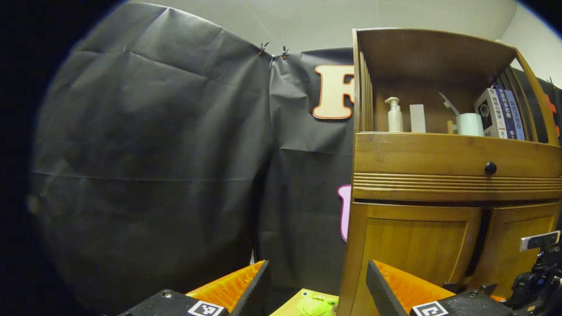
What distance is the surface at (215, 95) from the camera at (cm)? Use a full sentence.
Along the camera's viewing axis, the surface at (215, 95) is 61 cm out.
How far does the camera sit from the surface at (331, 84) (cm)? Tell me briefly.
The depth of the surface at (331, 84) is 88 cm.
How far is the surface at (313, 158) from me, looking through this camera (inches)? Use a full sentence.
The estimated depth of the surface at (313, 158) from the camera is 31 in.
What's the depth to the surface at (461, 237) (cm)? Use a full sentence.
Along the camera's viewing axis, the surface at (461, 237) is 21 cm out.
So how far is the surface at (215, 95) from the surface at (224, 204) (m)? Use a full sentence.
The direct distance between the surface at (215, 95) and the surface at (224, 204) works out to 0.40 m.
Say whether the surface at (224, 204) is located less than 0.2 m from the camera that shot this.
No.
